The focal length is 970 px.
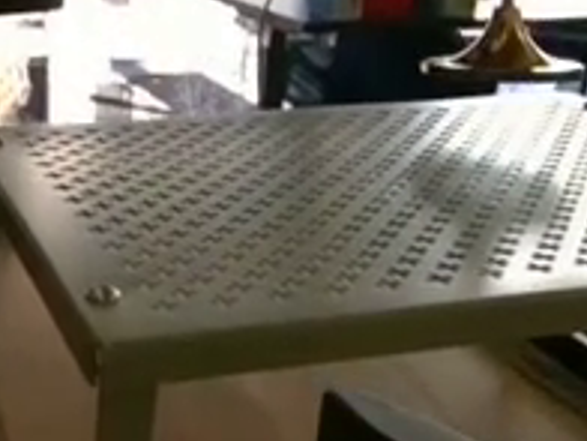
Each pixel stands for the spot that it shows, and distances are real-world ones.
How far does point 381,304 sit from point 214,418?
0.256m

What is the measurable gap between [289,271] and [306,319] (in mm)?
35

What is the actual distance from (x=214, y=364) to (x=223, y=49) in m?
3.144

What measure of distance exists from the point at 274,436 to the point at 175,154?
0.166 m

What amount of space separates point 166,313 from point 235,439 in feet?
0.825

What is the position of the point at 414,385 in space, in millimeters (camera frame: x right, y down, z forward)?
(62, 90, 556)

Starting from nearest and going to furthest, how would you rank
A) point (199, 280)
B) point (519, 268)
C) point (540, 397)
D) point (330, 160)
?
point (199, 280), point (519, 268), point (330, 160), point (540, 397)

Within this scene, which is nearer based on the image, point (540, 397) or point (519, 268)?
point (519, 268)

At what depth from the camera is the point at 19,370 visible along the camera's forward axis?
1.710 feet

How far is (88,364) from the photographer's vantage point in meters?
0.231

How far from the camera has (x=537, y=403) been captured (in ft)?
1.815

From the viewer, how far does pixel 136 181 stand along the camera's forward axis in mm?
355

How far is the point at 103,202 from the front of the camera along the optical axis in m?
0.326

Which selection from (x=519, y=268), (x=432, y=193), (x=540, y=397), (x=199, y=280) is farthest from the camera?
(x=540, y=397)

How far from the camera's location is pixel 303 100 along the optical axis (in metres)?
2.743

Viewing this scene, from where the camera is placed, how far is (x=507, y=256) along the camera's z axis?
306 mm

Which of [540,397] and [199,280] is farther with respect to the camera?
[540,397]

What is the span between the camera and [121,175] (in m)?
0.360

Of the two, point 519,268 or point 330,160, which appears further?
point 330,160

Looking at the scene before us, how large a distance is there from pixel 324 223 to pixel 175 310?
9.0 cm

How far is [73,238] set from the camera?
0.293 metres

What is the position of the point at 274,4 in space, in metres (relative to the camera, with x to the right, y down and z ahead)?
(-0.064, -0.582, 2.709)

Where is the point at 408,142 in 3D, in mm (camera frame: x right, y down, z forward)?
(46, -33, 439)
